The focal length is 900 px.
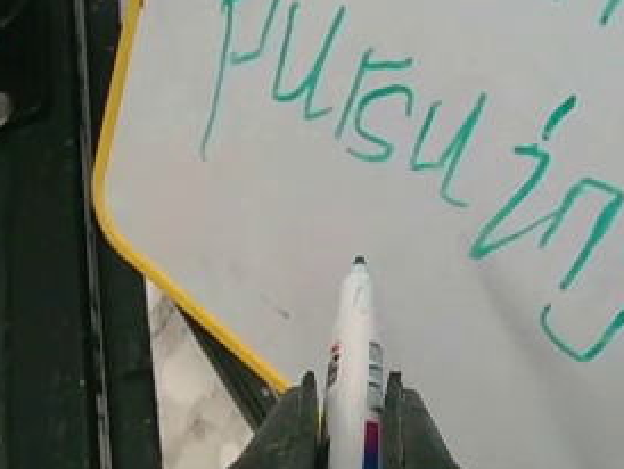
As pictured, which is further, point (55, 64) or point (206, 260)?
point (55, 64)

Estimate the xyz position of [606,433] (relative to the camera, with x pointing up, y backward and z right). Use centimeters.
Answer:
(-5.6, -24.4, 8.4)

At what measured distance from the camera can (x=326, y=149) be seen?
301mm

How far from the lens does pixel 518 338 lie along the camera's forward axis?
0.260m

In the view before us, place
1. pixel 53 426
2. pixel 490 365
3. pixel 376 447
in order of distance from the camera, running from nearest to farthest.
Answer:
pixel 376 447 < pixel 490 365 < pixel 53 426

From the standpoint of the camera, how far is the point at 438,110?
0.265m

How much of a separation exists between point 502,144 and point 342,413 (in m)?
0.136

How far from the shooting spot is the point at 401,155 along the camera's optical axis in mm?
278

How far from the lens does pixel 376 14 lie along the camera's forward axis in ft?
0.898

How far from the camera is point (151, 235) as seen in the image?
0.380m

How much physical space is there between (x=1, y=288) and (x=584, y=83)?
34.5 centimetres

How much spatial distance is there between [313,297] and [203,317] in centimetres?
6.5

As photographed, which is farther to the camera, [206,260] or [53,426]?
[53,426]

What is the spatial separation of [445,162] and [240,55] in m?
0.093

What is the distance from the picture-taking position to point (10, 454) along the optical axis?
0.423m

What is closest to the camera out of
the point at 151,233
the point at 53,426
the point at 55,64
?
the point at 151,233

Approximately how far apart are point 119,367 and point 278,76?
0.189 m

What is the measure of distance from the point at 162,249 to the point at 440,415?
146mm

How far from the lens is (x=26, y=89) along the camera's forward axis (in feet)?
1.769

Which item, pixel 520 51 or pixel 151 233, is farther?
pixel 151 233

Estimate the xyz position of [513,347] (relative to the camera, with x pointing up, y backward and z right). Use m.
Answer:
(-0.034, -0.262, 0.060)

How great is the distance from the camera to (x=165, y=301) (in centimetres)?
43.3

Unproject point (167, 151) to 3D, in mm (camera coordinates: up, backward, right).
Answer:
(32, -361, -56)
